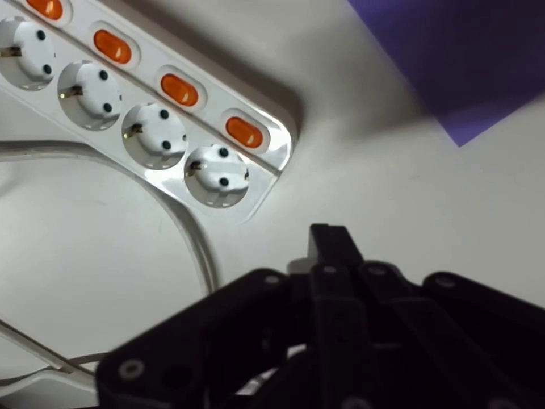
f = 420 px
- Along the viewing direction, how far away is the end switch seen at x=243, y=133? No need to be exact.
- approx. 0.23 metres
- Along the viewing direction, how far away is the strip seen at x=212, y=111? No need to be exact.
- approx. 0.23 metres
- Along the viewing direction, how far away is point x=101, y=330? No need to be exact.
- approx. 0.36 metres
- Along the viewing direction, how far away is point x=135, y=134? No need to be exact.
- approx. 0.25 metres
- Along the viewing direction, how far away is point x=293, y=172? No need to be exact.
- approx. 0.28 metres
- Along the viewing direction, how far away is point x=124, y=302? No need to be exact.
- approx. 0.34 metres
